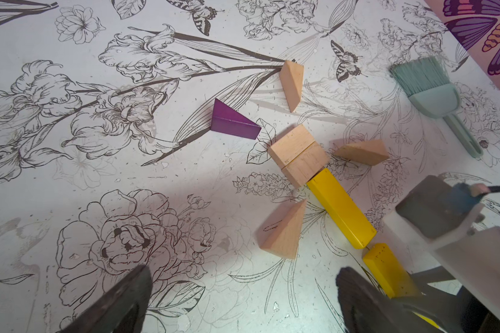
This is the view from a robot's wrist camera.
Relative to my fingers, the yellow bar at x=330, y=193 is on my right.
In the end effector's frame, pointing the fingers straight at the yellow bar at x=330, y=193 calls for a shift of 10.2 cm to the right and 5.1 cm down.
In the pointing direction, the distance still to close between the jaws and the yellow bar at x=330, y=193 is 13.9 cm.
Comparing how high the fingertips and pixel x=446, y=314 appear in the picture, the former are higher.
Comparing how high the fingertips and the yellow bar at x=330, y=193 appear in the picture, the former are lower.
